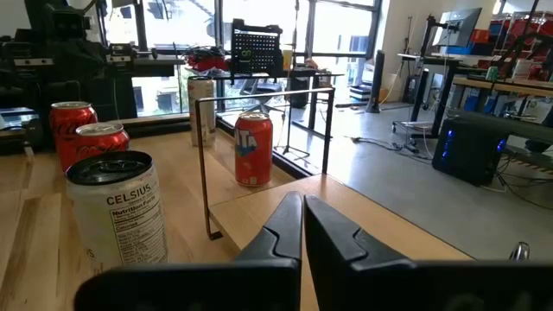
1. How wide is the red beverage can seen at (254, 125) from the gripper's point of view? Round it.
Close to 6cm.
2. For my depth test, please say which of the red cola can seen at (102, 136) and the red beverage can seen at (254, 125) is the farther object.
Looks like the red beverage can.
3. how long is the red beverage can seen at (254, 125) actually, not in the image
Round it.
13cm.
